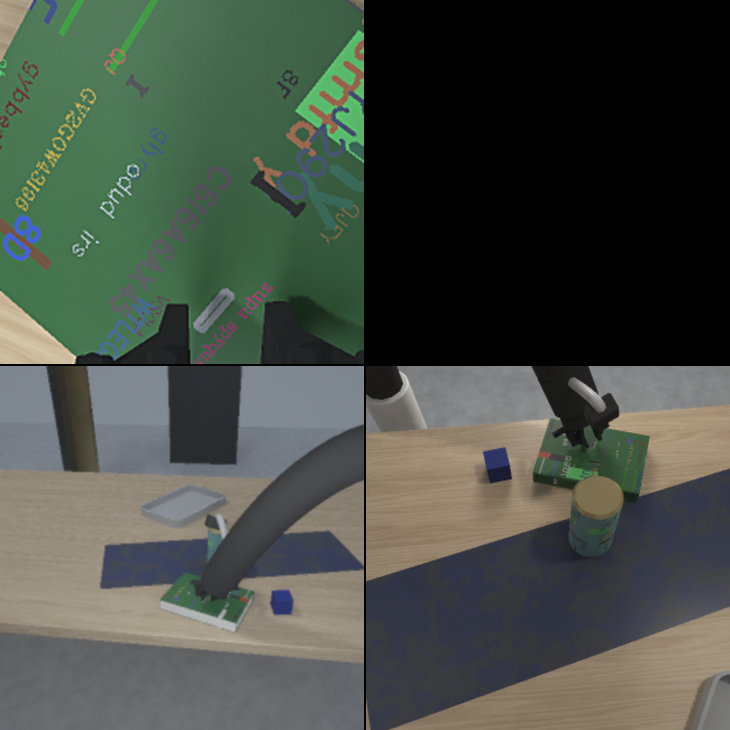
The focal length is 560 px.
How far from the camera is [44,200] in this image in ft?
0.510

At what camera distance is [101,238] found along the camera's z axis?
0.152 meters

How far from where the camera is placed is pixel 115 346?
0.157 meters

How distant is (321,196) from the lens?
134 millimetres
